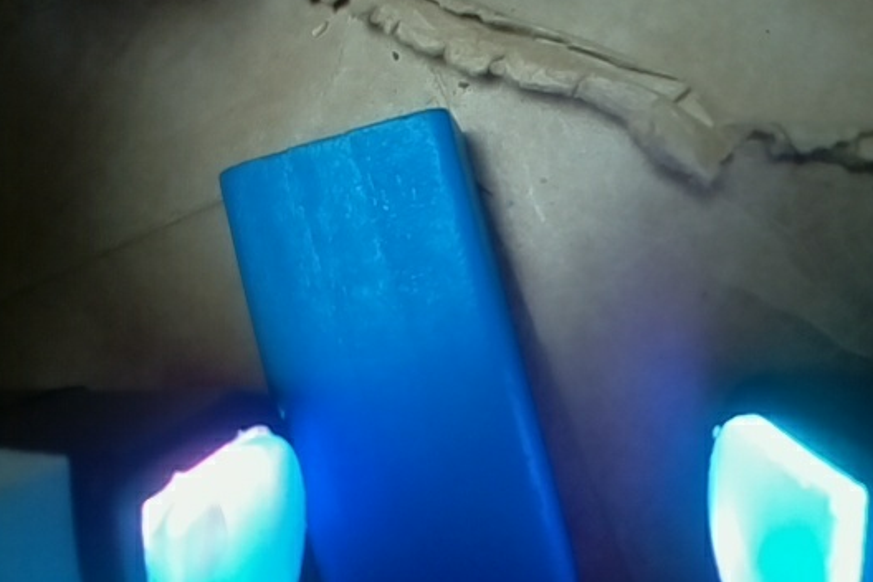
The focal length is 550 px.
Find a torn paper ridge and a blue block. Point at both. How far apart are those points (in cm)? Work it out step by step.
Torn paper ridge: at (640, 109), depth: about 8.1 cm
Blue block: at (389, 343), depth: about 7.1 cm
Gap across the image: about 4.9 cm
Depth gap = 8.1 - 7.1 = 1.0 cm
Straight-line distance = sqrt(gap across the image^2 + depth gap^2) = sqrt(4.9^2 + 1.0^2) = 5.0 cm
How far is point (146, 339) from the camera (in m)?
0.086
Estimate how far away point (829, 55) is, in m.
0.080
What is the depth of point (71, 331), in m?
0.087
